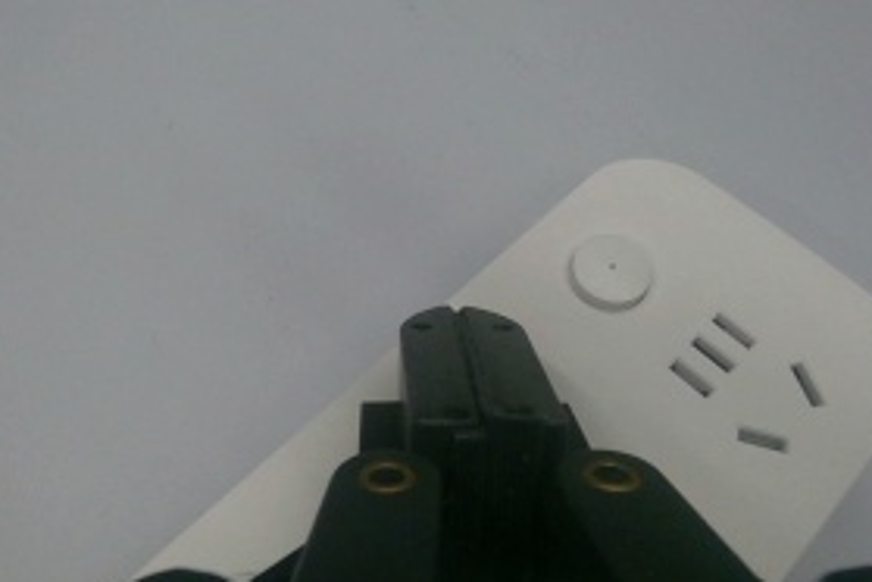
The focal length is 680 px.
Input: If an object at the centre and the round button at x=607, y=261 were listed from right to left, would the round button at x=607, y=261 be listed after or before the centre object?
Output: before
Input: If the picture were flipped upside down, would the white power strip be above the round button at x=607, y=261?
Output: yes
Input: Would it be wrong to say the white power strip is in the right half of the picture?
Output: no
